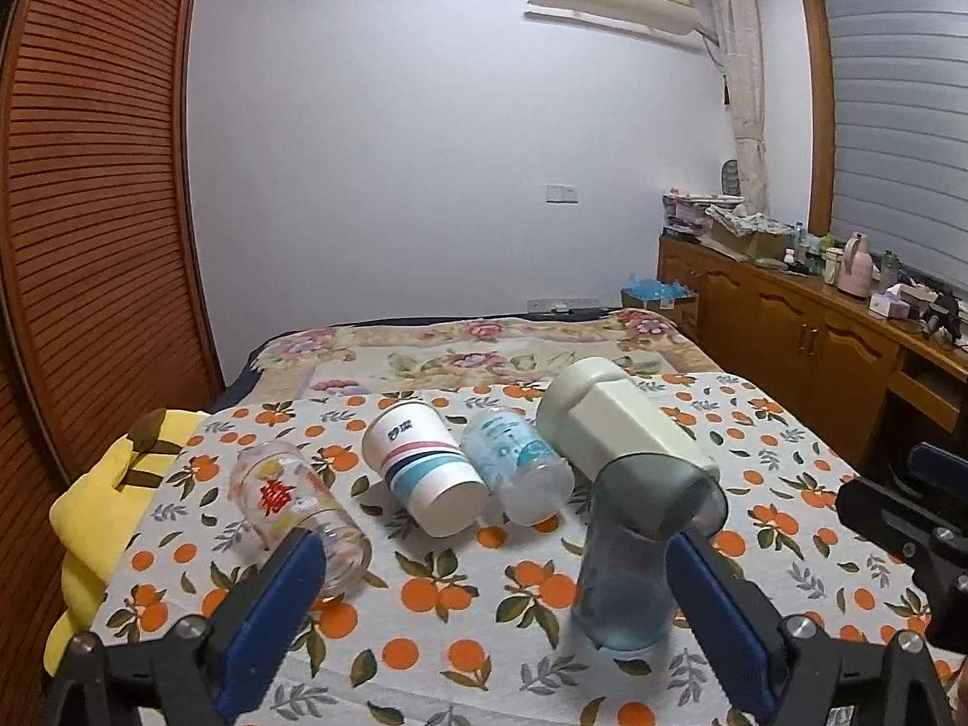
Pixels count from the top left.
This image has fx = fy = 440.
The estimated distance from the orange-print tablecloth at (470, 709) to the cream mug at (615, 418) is 21.4 centimetres.
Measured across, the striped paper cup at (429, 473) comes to 5.8 centimetres.
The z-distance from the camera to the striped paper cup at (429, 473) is 28.6 centimetres.
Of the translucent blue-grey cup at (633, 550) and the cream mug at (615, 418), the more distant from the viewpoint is the cream mug.
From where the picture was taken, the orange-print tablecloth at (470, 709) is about 19.2 centimetres away.
